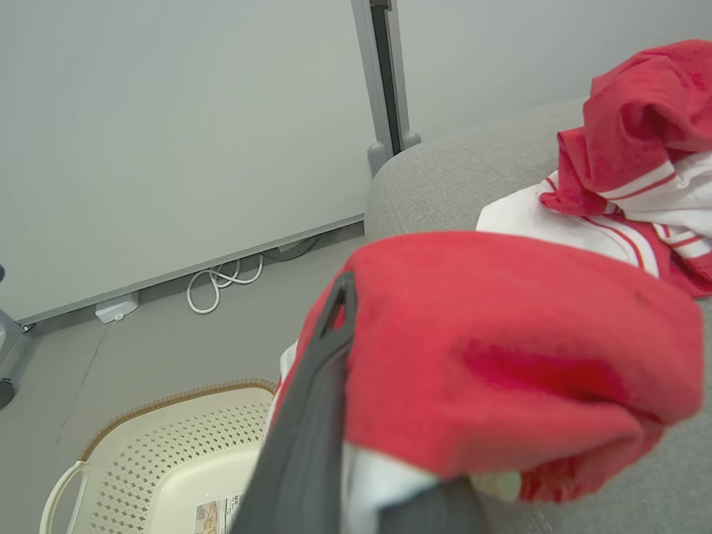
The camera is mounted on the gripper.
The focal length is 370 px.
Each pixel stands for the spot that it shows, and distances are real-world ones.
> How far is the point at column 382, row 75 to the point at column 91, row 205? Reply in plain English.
A string stretched from the point at column 382, row 75 to the point at column 91, row 205 would measure 630 millimeters.
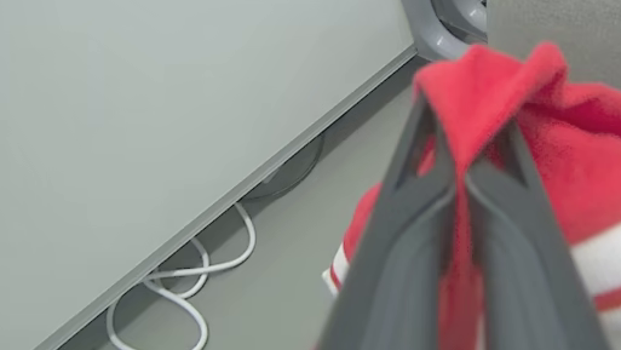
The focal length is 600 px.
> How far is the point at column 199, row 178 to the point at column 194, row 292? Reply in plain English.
A string stretched from the point at column 199, row 178 to the point at column 194, row 292 would measure 148 millimeters.
